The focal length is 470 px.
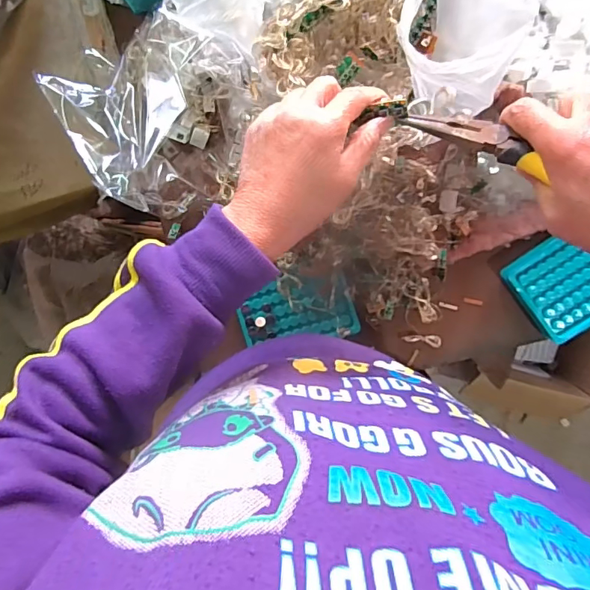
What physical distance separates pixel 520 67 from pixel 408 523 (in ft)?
1.588

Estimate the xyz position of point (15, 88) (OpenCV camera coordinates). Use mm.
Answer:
(-340, -250, 495)

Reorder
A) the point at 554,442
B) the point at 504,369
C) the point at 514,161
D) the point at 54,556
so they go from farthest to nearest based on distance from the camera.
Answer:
1. the point at 554,442
2. the point at 504,369
3. the point at 514,161
4. the point at 54,556

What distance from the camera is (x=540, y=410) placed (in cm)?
143.3

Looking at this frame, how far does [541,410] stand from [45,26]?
4.851ft

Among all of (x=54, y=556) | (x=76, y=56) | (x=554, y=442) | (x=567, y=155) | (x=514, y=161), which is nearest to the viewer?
(x=54, y=556)

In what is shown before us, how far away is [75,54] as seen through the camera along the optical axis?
490 mm

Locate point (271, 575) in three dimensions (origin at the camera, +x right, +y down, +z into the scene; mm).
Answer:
(-11, 98, 196)

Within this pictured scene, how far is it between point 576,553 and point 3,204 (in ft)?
1.935

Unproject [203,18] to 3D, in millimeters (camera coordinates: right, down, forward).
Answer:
(-80, -242, 359)

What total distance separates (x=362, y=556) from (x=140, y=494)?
10.0 cm

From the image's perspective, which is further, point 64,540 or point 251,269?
point 251,269

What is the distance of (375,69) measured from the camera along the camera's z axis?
43.8cm

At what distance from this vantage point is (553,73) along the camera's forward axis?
486mm

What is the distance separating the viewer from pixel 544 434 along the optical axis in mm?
1454

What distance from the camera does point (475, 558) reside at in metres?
0.205

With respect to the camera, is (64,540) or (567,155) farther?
(567,155)

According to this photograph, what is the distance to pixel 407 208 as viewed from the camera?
481 mm

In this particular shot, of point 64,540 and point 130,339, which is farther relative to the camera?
point 130,339

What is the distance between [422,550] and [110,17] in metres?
0.593

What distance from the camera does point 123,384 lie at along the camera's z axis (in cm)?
27.9

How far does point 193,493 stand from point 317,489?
0.178 feet

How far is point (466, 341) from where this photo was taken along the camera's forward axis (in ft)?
1.965
